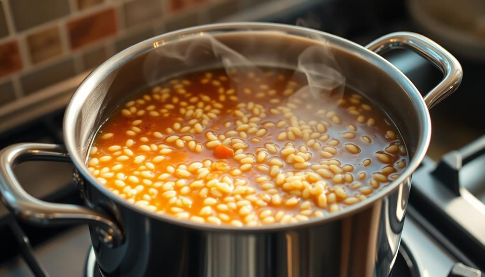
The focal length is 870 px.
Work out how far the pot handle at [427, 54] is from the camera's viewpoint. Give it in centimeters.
61.4

